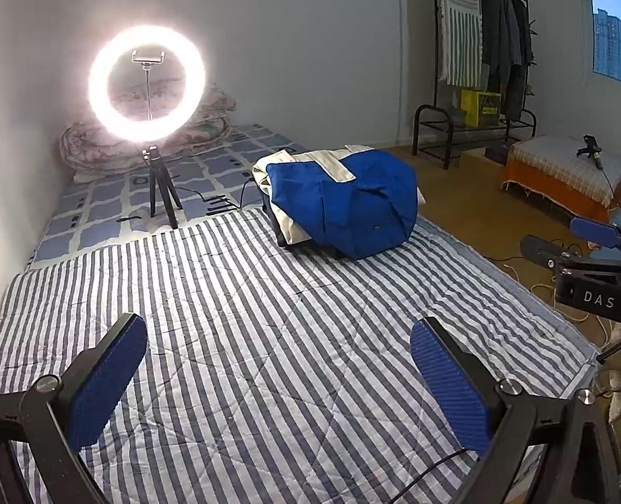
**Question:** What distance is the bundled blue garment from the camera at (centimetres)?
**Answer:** 57.8

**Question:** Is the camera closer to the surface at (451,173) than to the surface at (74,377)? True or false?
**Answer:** False.

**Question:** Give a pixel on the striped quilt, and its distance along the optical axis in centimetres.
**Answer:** (223,294), 53.4 centimeters

